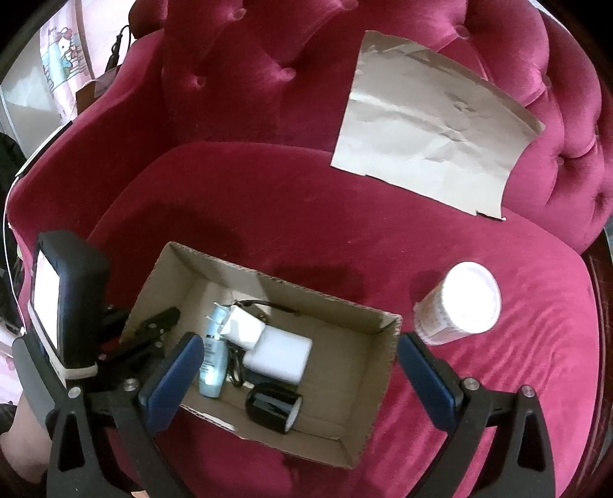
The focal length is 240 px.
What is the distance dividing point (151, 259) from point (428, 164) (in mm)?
430

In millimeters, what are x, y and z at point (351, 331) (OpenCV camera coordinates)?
(48, 64, 221)

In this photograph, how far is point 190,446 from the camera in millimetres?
164

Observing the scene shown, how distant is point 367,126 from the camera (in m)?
0.304

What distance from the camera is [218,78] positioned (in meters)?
0.315

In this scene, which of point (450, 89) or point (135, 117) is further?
point (135, 117)

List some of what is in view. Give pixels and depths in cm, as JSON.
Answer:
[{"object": "armchair seat", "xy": [307, 215], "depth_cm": 29.5}, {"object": "white-lidded jar", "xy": [460, 303], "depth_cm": 15.7}]

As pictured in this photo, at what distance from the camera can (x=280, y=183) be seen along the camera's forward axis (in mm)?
327

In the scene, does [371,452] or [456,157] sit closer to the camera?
[371,452]

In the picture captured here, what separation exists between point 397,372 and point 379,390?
7.5 centimetres

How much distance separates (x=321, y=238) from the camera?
277mm

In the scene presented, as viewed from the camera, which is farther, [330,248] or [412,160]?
[412,160]

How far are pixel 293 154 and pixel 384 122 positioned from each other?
0.161 m

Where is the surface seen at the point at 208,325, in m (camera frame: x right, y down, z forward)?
(-0.091, 0.058, 0.210)

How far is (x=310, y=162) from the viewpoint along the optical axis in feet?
1.152

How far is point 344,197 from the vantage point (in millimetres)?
309

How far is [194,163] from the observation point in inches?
14.55

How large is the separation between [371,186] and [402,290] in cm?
16.3
